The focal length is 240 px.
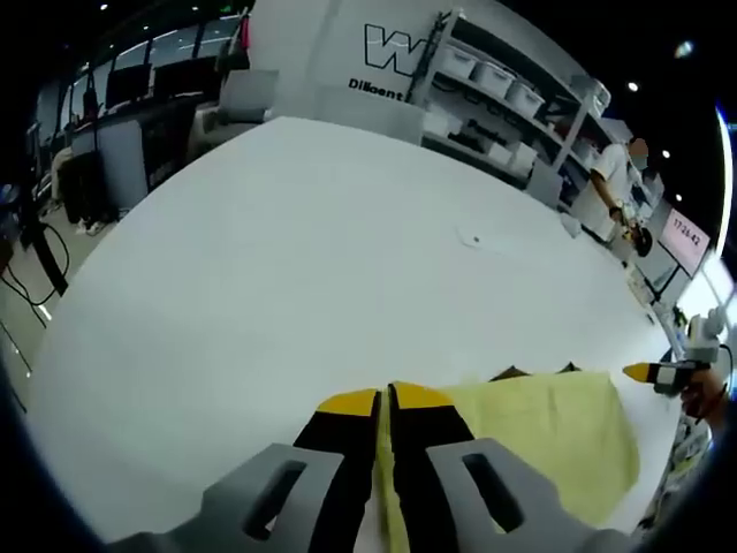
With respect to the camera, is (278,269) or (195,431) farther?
(278,269)

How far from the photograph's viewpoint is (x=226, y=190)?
265 mm

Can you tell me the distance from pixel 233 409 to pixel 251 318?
2.71 inches

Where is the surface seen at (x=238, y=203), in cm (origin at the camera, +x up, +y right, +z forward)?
(8.8, -16.2, 25.3)

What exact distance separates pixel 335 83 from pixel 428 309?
243.7cm

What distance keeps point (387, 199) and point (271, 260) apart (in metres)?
0.215

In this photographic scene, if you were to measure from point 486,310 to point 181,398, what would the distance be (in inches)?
11.02

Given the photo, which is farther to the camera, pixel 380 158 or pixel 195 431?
pixel 380 158

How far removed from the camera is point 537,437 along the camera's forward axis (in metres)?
0.136

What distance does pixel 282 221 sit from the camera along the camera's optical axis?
0.816ft

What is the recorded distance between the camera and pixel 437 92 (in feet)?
6.097

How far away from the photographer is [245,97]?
1.347 m

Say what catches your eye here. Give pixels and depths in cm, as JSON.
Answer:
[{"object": "yellow cloth", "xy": [553, 438], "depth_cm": 13.6}]

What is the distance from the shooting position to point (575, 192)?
7.693ft

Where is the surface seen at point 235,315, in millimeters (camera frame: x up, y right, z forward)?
(-28, -101, 157)

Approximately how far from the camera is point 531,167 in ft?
6.007

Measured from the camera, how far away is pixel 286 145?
44.1 centimetres

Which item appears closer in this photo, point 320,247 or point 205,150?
point 320,247
